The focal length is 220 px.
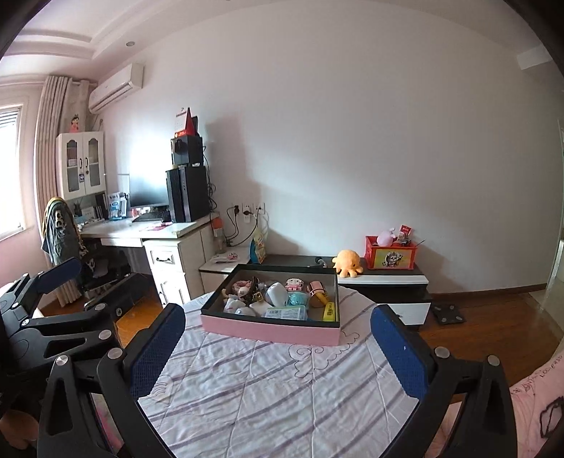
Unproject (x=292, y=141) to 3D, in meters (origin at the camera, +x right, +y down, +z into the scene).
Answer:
(0.075, -0.608, 1.465)

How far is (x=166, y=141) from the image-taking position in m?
1.627

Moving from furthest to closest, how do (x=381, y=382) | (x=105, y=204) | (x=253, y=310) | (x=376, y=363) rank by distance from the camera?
1. (x=105, y=204)
2. (x=253, y=310)
3. (x=376, y=363)
4. (x=381, y=382)

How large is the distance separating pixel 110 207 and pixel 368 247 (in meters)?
2.501

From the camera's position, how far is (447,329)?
3.823 feet

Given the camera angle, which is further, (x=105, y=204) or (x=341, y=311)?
(x=105, y=204)

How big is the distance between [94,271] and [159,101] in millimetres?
1585

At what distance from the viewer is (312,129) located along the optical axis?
142.0 centimetres

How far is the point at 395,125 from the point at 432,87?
533 millimetres

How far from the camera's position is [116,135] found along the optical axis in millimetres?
1716

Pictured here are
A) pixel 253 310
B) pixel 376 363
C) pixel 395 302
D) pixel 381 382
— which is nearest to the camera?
pixel 381 382

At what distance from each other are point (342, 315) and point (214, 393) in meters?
0.323

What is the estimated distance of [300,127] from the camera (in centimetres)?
143.1

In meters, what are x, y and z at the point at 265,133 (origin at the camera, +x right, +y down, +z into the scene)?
(-0.114, -0.684, 1.483)

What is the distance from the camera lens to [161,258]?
123.7 centimetres

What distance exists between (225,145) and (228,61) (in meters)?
0.746

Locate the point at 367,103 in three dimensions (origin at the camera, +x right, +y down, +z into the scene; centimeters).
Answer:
(60.3, -89.1, 129.8)

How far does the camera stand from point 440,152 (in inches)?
49.75

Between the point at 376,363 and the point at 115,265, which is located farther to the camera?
the point at 115,265

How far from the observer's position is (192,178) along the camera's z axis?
1.370 meters

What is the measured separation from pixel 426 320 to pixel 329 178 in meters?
1.291

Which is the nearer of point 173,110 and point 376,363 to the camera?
point 376,363

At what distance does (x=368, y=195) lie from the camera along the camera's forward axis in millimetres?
1453
